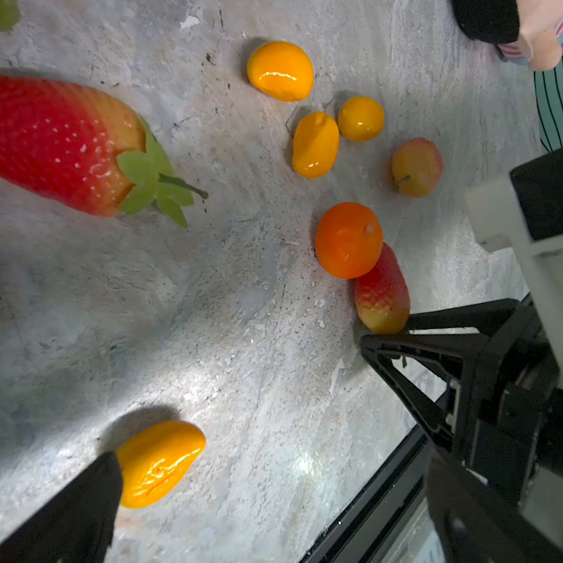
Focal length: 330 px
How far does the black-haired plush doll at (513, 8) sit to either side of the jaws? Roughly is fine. right: 20 centimeters
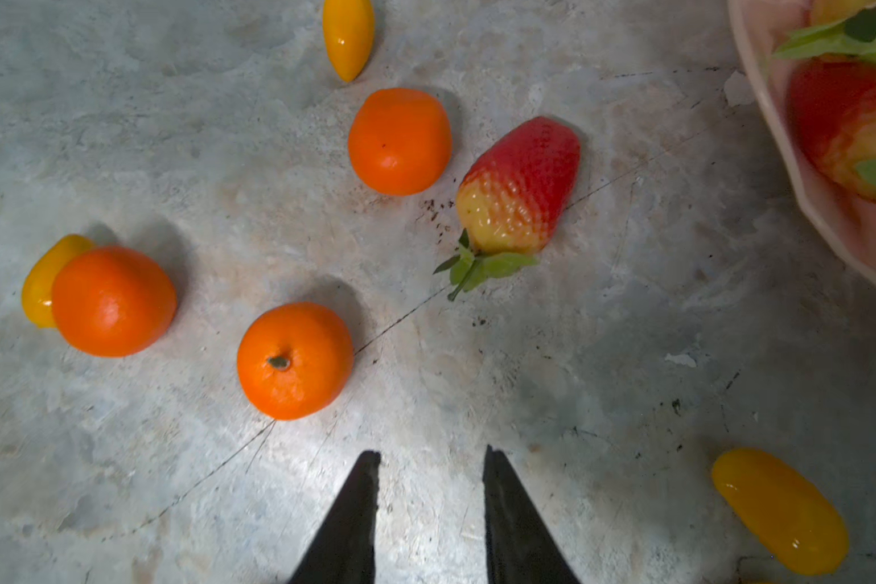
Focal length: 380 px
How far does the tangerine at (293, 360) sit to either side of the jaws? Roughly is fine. left: 5 centimeters
